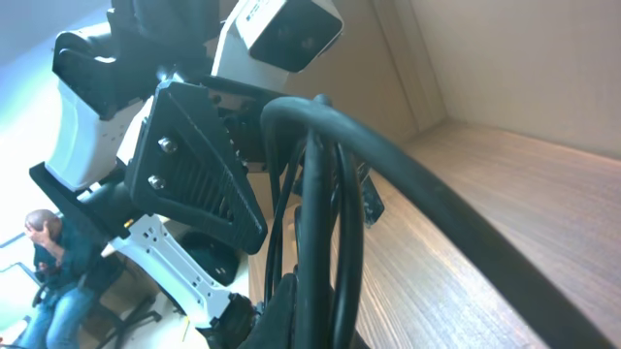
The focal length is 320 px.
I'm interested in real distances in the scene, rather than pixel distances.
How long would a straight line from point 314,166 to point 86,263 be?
2.850 m
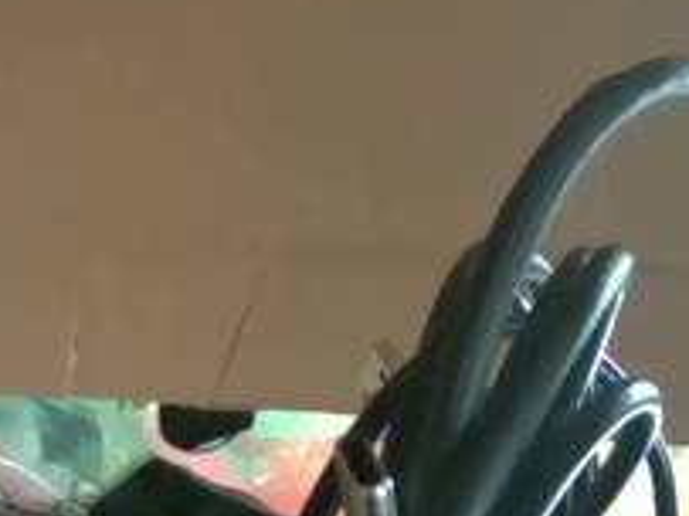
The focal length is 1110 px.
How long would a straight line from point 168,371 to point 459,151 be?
0.275 m
